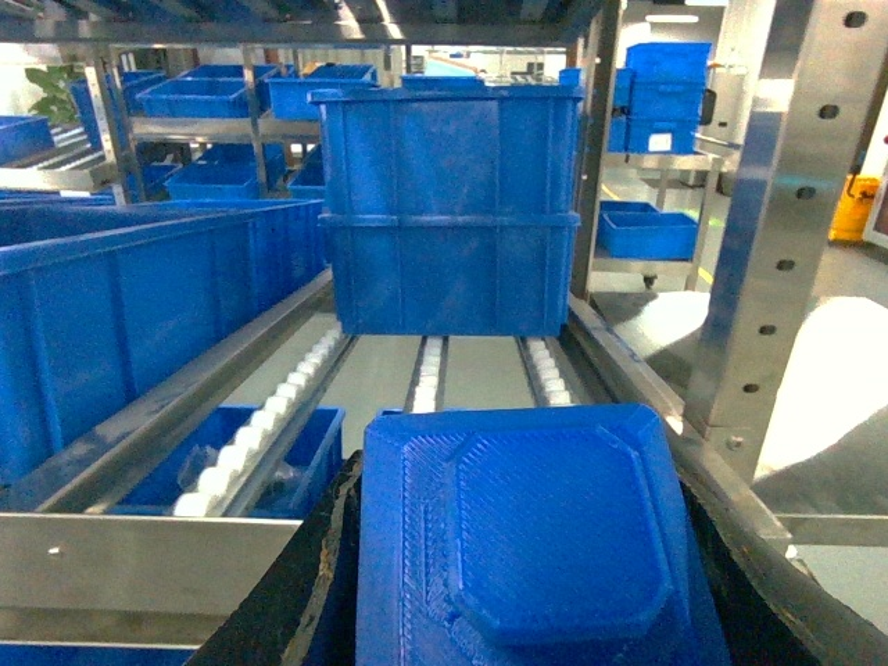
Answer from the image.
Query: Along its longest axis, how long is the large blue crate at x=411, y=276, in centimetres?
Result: 32.2cm
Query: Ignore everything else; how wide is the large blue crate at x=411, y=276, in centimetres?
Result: 16.2cm
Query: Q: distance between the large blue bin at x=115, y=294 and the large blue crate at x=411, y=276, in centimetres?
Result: 37.9cm
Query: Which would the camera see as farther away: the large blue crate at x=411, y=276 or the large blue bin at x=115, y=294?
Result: the large blue crate
